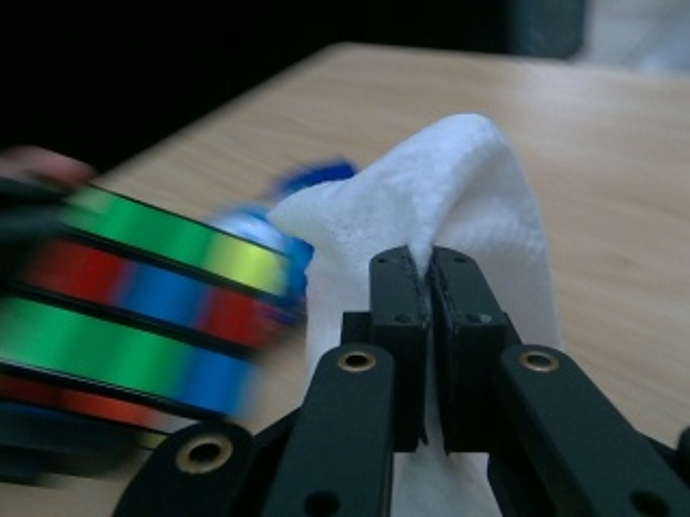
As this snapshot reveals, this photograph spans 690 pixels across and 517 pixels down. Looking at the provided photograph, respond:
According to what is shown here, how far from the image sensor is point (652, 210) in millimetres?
275

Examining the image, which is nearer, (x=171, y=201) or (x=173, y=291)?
(x=173, y=291)

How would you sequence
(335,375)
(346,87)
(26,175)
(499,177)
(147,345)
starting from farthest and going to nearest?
(346,87)
(26,175)
(147,345)
(499,177)
(335,375)

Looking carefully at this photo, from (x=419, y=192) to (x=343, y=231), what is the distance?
2.6 cm

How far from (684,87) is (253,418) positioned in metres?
0.419

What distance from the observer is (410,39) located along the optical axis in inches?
52.19

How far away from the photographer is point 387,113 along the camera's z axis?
459 mm

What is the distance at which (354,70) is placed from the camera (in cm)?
56.4

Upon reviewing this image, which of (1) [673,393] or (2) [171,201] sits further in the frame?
(2) [171,201]

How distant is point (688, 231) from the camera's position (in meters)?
0.255

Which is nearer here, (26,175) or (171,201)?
(26,175)

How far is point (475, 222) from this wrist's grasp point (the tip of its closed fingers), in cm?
2.2

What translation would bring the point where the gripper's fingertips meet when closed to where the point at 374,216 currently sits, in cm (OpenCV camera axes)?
(-1.0, -1.9, 0.2)

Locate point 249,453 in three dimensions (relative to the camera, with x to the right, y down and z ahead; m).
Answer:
(-0.011, 0.022, 0.053)

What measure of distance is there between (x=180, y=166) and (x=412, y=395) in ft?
1.487

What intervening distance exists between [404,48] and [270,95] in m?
0.917

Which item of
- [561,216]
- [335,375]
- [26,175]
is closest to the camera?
[335,375]

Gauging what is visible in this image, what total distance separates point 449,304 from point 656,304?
204mm

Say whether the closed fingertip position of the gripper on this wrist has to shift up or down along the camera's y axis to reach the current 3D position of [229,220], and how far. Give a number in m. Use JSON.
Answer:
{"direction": "up", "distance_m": 0.033}

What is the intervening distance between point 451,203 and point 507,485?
5.7cm

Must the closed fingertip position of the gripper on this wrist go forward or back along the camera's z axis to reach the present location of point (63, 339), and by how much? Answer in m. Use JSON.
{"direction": "forward", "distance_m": 0.020}

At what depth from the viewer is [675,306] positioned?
222 mm

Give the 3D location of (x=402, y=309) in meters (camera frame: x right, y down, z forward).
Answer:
(0.010, 0.008, 0.077)

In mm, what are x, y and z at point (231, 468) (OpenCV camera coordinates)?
(-12, 22, 51)

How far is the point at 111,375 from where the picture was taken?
0.429 feet

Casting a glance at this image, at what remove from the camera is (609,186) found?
11.80 inches

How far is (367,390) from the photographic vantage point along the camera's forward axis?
0.060m
